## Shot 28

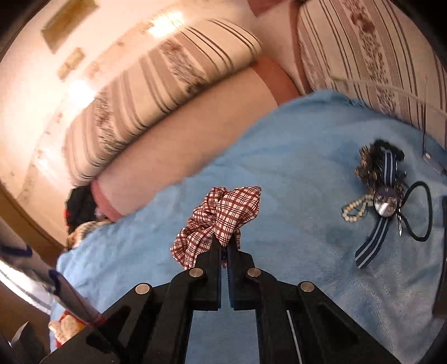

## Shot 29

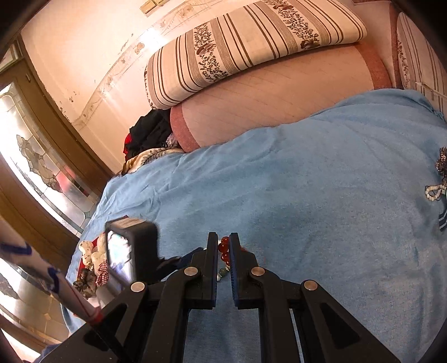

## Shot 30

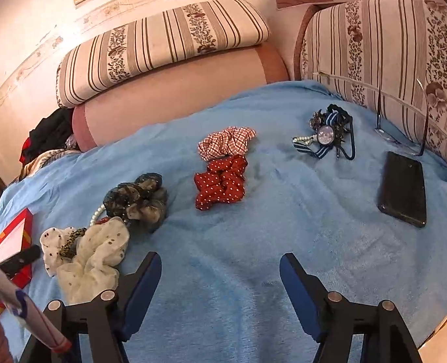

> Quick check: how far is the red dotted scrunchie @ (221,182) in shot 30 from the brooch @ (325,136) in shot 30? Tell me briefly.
I'd say 209 millimetres.
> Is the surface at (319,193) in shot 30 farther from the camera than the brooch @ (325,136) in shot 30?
Nope.
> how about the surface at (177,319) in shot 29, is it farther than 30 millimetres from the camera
Yep.
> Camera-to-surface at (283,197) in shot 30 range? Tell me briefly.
Maybe 248 millimetres.
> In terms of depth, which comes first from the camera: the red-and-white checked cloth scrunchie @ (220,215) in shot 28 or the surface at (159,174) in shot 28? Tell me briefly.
That's the red-and-white checked cloth scrunchie @ (220,215) in shot 28.
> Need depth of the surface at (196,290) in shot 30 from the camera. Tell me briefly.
I'd say 175 millimetres.
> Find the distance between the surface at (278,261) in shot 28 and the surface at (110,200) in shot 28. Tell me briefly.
Best guess: 572 millimetres.
